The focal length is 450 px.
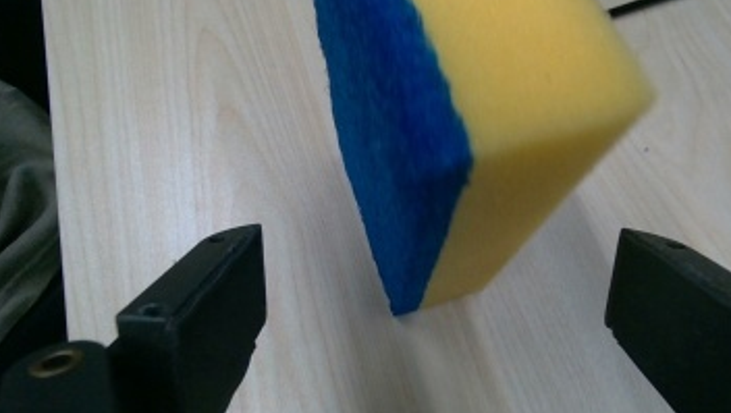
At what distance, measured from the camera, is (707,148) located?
6.70 inches

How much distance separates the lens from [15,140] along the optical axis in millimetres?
288

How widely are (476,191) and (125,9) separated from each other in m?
0.213

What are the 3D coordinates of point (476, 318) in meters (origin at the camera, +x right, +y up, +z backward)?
(0.038, -0.039, -0.153)

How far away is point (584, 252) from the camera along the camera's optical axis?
159 mm

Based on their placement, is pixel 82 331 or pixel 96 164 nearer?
pixel 82 331

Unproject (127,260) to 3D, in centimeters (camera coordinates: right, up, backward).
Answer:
(-8.7, -2.0, -16.9)

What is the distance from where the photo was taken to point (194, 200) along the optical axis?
0.579ft

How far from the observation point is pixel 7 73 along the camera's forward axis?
1.021 ft

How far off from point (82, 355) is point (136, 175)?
0.436 feet

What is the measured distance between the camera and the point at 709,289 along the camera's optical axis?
2.66 inches

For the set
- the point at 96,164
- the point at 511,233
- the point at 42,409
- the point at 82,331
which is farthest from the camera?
the point at 96,164

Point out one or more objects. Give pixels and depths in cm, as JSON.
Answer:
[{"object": "sponge", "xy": [482, 123], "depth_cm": 5.6}]

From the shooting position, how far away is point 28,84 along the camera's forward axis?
31.0 cm

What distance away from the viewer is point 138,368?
66mm

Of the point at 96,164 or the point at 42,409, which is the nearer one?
the point at 42,409

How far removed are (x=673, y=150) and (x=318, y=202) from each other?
0.141m

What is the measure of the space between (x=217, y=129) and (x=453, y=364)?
0.129 m
